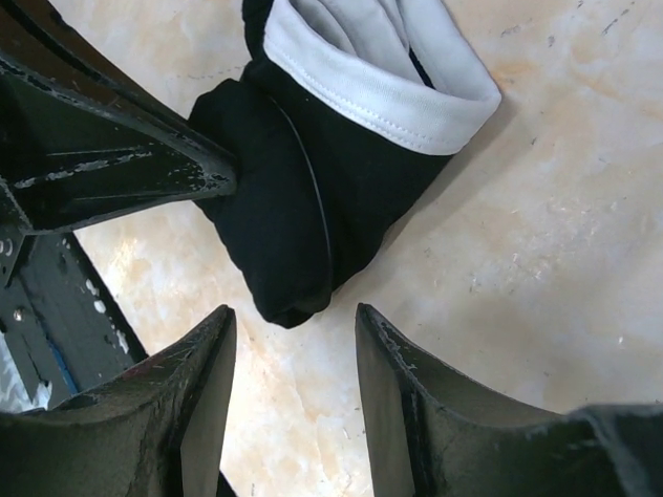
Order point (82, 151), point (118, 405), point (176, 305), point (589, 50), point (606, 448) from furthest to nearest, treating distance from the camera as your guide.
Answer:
point (176, 305), point (82, 151), point (589, 50), point (118, 405), point (606, 448)

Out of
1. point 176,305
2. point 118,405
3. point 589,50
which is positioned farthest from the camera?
point 176,305

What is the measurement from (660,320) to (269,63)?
0.488 feet

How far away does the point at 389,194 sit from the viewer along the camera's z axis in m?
0.153

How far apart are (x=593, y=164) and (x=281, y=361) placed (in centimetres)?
13.7

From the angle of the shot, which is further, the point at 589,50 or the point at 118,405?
the point at 589,50

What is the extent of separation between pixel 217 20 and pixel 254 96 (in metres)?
0.085

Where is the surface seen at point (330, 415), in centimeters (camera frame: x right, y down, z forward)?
(-0.1, 6.7, 18.2)

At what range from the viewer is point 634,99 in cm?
13.0

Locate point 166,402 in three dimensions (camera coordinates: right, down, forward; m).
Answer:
(-0.027, 0.025, 0.072)

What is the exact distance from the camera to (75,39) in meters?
0.148

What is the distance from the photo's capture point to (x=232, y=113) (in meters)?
0.173

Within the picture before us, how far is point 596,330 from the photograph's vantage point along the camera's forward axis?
0.435 ft

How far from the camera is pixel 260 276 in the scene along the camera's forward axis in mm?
160

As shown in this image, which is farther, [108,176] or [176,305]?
[176,305]

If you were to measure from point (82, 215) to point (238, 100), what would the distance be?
7.5 cm

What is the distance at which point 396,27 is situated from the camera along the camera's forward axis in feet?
0.525

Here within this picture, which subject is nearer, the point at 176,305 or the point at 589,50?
the point at 589,50

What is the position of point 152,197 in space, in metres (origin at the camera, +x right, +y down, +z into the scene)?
(-0.071, -0.020, 0.176)

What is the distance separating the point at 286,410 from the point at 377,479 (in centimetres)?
9.2

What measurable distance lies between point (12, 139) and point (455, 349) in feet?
0.542

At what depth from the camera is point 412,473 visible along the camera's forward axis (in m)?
0.073

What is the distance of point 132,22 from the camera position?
0.268 metres
